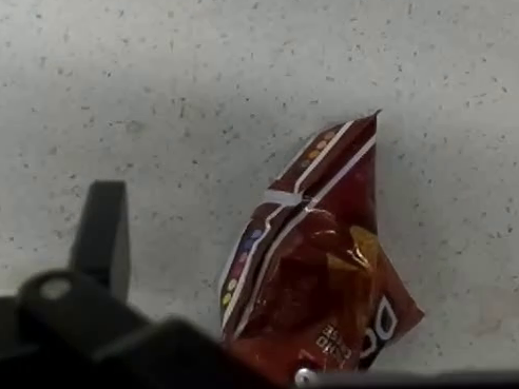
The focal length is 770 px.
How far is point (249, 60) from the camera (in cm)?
36.7
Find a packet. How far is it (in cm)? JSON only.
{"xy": [313, 276], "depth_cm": 32.7}
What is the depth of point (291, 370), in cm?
35.1
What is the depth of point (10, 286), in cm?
38.9
